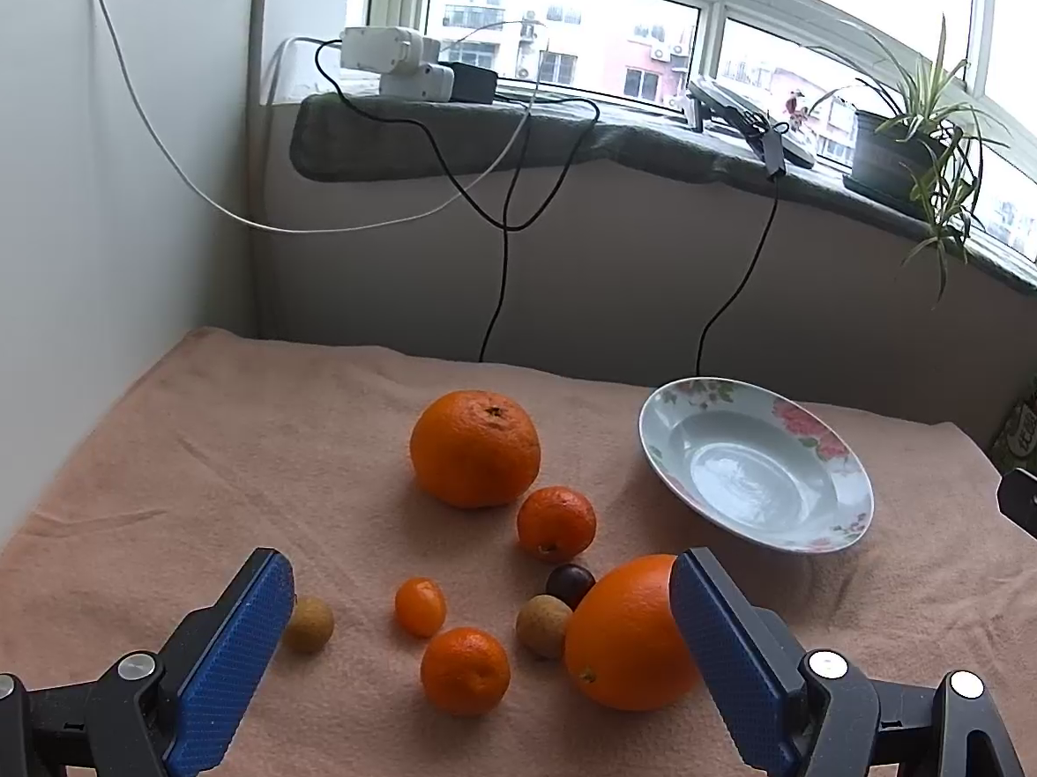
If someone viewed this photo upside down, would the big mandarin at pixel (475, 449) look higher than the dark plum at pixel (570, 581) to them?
no

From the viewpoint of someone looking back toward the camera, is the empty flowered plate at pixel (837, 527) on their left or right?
left

